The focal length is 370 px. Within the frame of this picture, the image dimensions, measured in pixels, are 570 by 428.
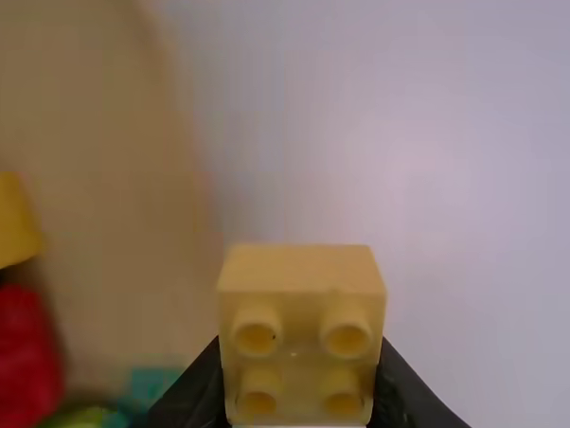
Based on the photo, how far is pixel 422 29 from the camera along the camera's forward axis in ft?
0.425

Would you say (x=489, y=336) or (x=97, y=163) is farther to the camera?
(x=489, y=336)

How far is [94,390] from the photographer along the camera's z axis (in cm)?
16.7

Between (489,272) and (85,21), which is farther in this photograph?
(489,272)

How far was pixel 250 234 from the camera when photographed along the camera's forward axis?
149mm

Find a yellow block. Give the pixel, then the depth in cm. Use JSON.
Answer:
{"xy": [297, 283], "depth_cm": 7.5}

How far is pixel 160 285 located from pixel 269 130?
0.078m

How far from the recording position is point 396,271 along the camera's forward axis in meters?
0.155

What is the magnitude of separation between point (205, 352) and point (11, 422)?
11.2 centimetres

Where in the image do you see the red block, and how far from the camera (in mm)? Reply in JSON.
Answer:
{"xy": [19, 360], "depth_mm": 133}

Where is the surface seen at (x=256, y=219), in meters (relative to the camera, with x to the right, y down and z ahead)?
(-0.011, 0.002, 0.147)

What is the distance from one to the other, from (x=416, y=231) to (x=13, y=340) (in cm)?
15.6

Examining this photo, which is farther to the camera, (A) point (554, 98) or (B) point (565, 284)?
(B) point (565, 284)

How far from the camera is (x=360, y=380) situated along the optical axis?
7.7cm

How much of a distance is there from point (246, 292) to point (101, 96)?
101 mm

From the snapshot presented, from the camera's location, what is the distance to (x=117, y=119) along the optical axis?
135mm

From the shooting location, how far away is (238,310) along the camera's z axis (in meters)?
0.074

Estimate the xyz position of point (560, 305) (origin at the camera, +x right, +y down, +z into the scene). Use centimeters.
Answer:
(12.4, 4.1, 16.2)

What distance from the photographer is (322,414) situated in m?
0.080
